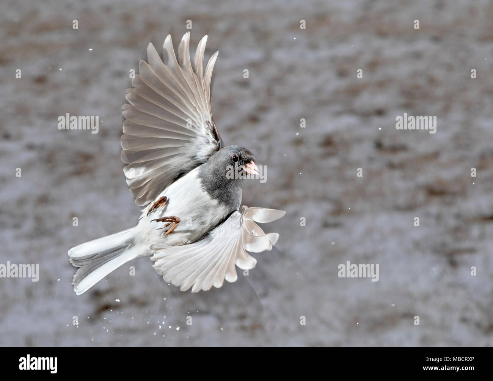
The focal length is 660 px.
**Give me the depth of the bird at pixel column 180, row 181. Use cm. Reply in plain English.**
It's about 44.8 cm away.

